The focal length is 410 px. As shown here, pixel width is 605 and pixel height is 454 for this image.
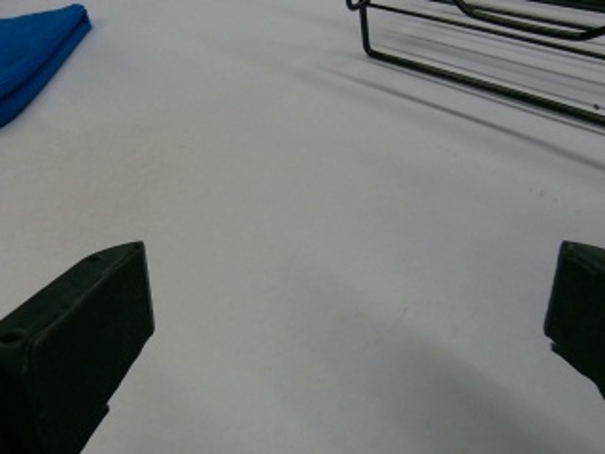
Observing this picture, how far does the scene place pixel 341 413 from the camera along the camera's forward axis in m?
0.133

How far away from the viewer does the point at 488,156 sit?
191mm

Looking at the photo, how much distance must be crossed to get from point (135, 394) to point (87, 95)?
0.235m

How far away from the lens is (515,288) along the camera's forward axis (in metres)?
0.149

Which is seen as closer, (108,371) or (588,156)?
(108,371)

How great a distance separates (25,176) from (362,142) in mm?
202

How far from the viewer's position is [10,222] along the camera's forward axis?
8.86 inches

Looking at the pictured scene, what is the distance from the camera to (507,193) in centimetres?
17.5

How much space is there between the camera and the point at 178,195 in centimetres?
21.4

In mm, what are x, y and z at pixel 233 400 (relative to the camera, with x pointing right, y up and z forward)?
(-24, -60, 143)

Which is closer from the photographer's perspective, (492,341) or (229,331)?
(492,341)

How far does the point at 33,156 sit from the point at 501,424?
29.0 centimetres

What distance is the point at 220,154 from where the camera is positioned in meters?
0.229

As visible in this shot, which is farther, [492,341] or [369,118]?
[369,118]

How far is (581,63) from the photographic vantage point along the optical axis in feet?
0.722

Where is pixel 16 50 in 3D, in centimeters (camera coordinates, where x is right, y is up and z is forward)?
(-23.4, 14.5, 33.7)

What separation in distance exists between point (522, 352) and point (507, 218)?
0.189 feet
